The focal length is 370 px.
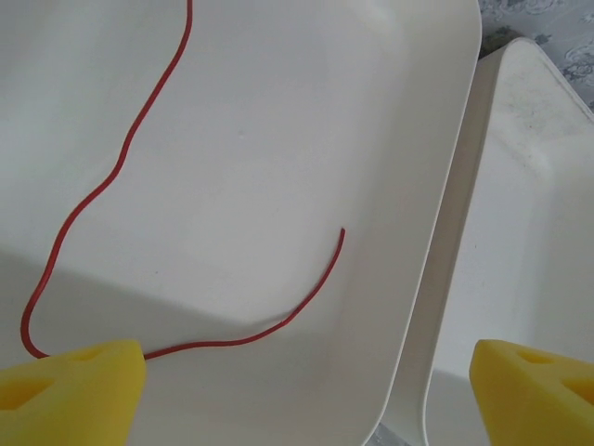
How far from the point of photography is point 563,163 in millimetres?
443

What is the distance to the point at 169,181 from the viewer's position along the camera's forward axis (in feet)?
0.74

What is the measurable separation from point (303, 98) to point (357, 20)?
8.7 cm

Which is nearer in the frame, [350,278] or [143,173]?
[143,173]

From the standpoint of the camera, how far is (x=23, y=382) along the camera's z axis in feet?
0.23

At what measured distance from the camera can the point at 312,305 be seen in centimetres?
27.4

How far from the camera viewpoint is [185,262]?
0.23 meters

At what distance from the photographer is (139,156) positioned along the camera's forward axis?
21.9 cm

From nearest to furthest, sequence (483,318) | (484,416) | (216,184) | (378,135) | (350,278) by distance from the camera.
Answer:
(484,416)
(216,184)
(350,278)
(378,135)
(483,318)

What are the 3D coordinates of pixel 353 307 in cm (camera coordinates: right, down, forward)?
(3.8, 6.2, 27.1)

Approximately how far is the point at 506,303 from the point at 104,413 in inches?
17.22

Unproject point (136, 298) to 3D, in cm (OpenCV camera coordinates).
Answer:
(-9.8, 4.4, 21.5)

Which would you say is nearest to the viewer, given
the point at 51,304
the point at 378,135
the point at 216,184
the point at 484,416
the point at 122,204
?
the point at 484,416

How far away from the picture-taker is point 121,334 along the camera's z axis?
0.685 feet

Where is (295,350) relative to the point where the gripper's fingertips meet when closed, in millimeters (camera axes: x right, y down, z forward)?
(-6, 57, 171)

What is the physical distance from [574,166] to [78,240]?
1.700 ft

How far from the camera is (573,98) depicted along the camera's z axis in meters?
0.37

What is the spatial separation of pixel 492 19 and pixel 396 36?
0.10m

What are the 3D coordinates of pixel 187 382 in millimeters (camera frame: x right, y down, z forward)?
(-71, 99, 225)

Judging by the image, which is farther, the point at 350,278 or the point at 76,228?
the point at 350,278

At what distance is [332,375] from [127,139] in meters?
0.21

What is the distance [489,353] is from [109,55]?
240 mm

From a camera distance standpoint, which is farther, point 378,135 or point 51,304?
point 378,135

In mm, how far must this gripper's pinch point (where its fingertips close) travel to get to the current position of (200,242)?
159

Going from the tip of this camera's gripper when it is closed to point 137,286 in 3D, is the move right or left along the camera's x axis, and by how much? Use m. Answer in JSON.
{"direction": "left", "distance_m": 0.099}

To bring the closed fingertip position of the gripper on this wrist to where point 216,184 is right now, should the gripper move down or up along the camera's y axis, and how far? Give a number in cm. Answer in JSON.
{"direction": "up", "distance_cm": 6.1}

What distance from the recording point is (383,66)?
313mm
